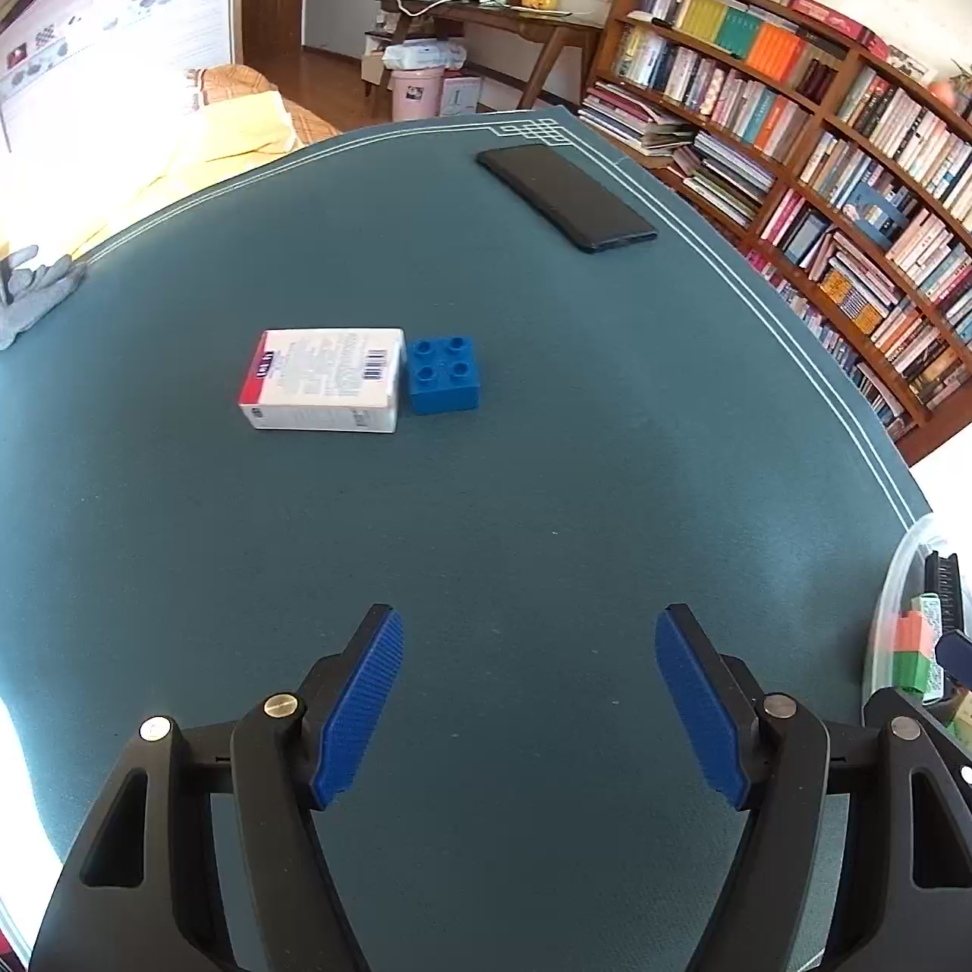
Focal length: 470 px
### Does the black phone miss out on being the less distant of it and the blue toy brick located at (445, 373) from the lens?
yes

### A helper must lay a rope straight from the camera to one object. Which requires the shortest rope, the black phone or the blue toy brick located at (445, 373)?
the blue toy brick

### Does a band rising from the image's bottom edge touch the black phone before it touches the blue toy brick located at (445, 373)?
no

